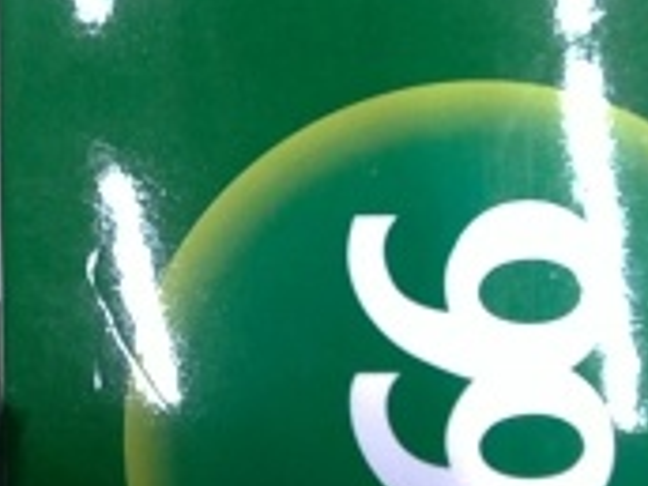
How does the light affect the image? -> Bright white glare reflects off the glossy surface in streaks, and the image is somewhat blurry.
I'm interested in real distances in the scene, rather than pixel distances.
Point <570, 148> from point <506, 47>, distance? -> 0.9 cm
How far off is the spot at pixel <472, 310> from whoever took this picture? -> 5.8 cm
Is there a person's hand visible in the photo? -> No, there is no hand in view.
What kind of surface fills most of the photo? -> A shiny green printed surface fills most of the view.
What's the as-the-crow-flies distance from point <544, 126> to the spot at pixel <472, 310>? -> 1.4 cm
